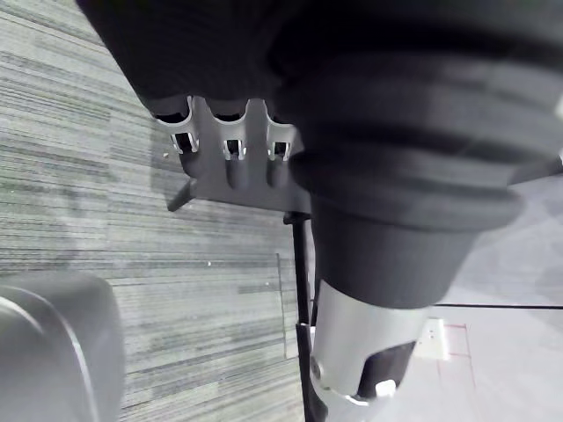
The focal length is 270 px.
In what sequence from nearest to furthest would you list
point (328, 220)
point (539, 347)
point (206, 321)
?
point (328, 220), point (539, 347), point (206, 321)

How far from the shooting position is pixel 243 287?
0.720 m

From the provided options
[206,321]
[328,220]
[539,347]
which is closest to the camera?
[328,220]

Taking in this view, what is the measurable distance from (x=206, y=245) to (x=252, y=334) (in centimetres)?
26.9

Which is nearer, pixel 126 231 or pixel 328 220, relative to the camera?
pixel 328 220

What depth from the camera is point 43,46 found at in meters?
0.534

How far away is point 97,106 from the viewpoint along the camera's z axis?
22.74 inches

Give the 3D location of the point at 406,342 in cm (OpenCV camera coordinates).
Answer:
(2.7, 2.8, 6.2)

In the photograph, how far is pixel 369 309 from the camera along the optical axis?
2.44 inches

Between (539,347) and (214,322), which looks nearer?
(539,347)

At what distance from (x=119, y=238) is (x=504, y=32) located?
25.65 inches

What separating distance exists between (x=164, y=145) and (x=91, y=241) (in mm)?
270

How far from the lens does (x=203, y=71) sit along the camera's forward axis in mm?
76

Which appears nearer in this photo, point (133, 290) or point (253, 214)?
point (133, 290)

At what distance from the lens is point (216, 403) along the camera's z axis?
2.044 feet

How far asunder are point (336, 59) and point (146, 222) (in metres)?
0.640

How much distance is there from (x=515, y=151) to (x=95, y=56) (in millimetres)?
797

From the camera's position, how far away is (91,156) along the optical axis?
1.817ft

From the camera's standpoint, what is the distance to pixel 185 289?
625 mm

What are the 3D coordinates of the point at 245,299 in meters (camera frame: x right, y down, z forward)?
(-0.114, 0.216, 0.720)

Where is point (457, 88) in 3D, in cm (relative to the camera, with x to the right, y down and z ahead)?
(2.8, -2.2, 4.4)

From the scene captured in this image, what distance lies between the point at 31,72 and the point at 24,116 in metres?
0.094

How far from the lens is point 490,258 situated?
523mm
